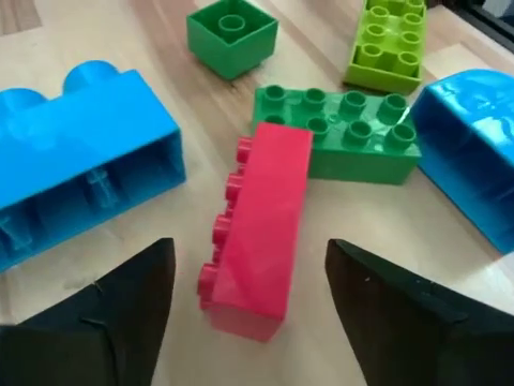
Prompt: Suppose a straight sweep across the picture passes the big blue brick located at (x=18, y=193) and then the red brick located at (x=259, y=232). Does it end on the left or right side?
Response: right

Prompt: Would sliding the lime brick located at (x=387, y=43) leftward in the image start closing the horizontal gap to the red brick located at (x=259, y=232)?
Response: yes

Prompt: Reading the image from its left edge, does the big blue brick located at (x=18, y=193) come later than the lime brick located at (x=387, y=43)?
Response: no

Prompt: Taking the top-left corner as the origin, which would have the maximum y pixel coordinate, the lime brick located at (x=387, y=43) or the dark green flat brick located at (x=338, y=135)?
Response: the dark green flat brick

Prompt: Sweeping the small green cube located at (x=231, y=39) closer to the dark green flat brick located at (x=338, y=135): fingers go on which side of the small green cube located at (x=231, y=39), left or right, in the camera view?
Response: left

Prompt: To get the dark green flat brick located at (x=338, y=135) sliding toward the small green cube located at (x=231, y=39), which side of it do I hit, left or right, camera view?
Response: right

